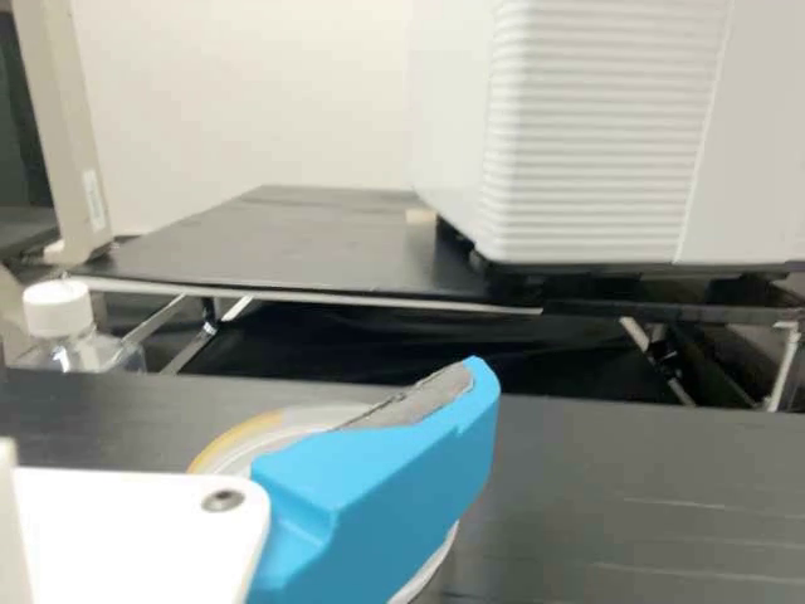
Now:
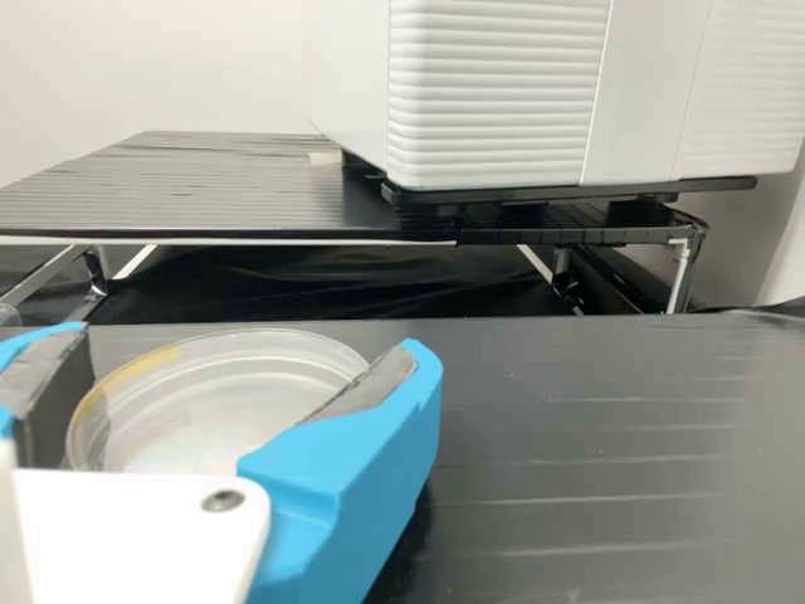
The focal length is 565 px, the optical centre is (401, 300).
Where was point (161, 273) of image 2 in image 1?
[264, 316]
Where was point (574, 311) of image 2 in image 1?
[670, 386]
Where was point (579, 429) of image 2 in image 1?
[652, 530]
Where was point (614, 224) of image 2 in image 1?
[714, 302]
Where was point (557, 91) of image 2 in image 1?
[653, 172]
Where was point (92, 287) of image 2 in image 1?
[204, 325]
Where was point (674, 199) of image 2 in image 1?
[784, 278]
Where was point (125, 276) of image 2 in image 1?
[232, 317]
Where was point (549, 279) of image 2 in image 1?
[644, 347]
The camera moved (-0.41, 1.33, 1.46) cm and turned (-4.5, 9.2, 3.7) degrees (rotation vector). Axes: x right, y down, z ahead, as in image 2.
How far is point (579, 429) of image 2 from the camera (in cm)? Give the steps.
Match in image 1: (652, 530)
Lens distortion: small
Without the rotation = (652, 530) rotated by (4.5, -9.2, -3.7) degrees = (556, 456)
Disparity in y = 456 - 429 = 27 px
Pixels from centre = 456 - 300 = 156 px
Depth = (focal length * move down - pixels from centre * move ahead) / disparity = (565 * 1.33 - 156 * 1.46) / 27 = (751.45 - 227.76) / 27 = 523.69 / 27 = 19.4 cm
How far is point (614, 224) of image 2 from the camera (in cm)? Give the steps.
Match in image 1: (714, 302)
Lens distortion: small
Without the rotation = (714, 302) rotated by (4.5, -9.2, -3.7) degrees = (603, 243)
Disparity in y = 243 - 224 = 19 px
Pixels from centre = 243 - 300 = -57 px
Depth = (focal length * move down - pixels from centre * move ahead) / disparity = (565 * 1.33 - (-57) * 1.46) / 19 = (751.45 - (-83.22)) / 19 = 834.67 / 19 = 43.9 cm
